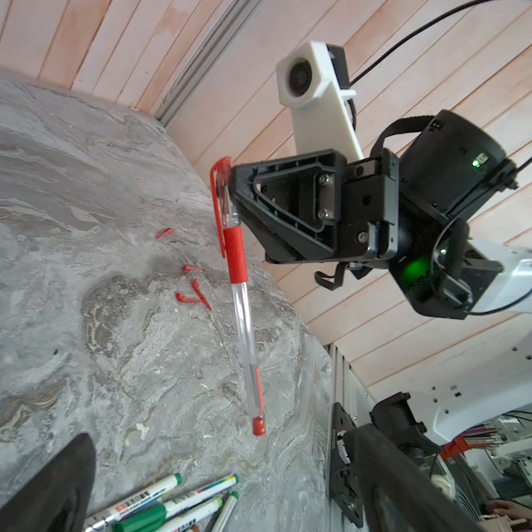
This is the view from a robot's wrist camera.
Query: Tell me whether the green cap located at (152, 514) is above or below the gripper axis in the wrist view, and how far.
Result: down 6.9 inches
Query: If you want to line up with the green cap located at (152, 514), is it a left or a right move?
Result: left
Query: tcp to the green cap located at (152, 514) along the approach axis, how far
Result: 2.6 inches
